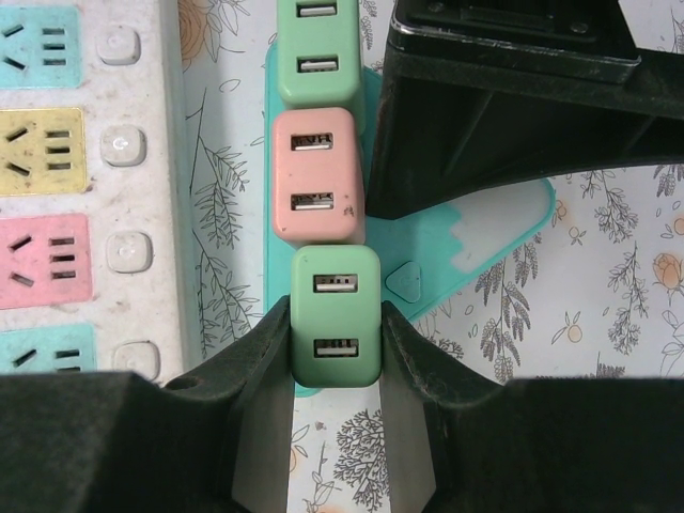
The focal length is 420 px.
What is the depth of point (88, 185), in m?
0.160
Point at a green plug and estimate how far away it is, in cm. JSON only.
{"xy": [336, 326], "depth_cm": 11.7}
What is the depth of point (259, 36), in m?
0.207
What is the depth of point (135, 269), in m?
0.159
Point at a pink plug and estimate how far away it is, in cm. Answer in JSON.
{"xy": [313, 176], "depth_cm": 12.1}
